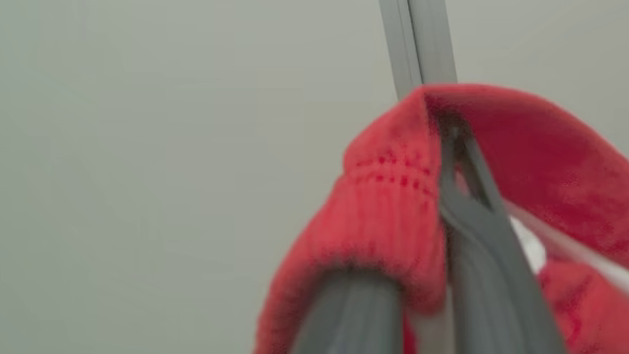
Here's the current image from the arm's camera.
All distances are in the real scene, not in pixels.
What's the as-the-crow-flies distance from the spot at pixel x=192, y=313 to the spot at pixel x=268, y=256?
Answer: About 81 mm
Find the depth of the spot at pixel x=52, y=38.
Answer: About 457 mm
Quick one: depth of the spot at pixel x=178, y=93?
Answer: About 484 mm
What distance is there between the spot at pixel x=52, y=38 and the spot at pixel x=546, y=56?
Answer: About 461 mm
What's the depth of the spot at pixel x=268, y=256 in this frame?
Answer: About 534 mm
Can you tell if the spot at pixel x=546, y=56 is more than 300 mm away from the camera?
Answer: Yes
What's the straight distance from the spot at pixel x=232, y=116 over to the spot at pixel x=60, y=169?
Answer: About 138 mm
